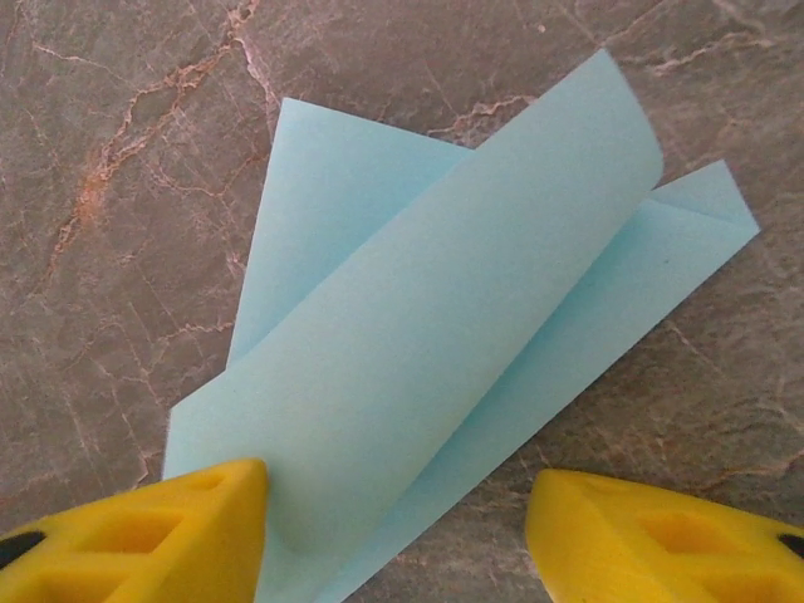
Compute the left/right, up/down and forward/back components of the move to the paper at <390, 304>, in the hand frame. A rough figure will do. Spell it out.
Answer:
Left: zero centimetres, up: three centimetres and forward: one centimetre
